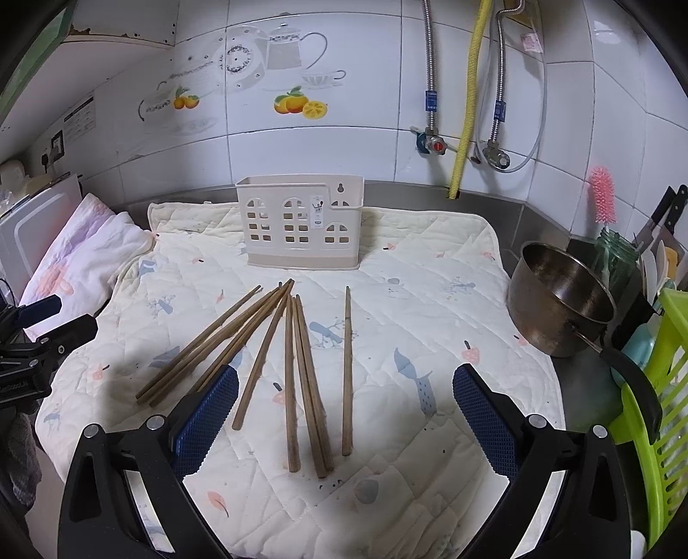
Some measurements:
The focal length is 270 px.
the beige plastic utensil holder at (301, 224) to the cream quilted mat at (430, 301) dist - 22.3 centimeters
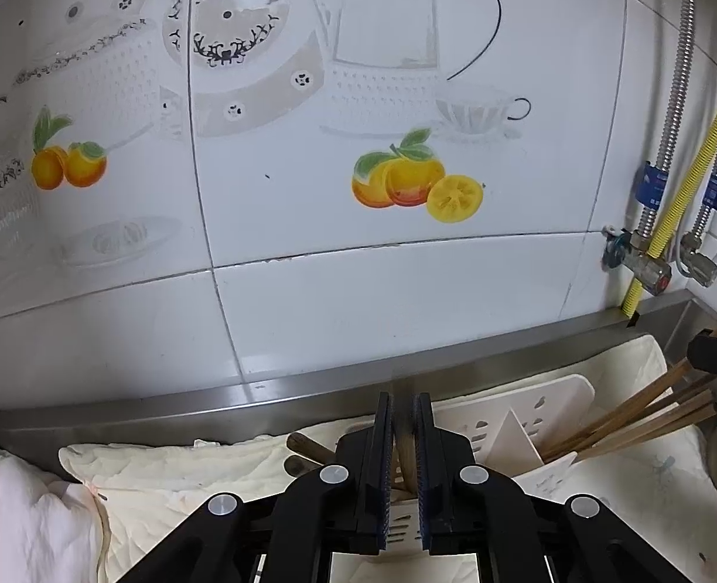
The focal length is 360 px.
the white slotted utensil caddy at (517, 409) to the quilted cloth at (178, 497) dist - 32.2 centimeters
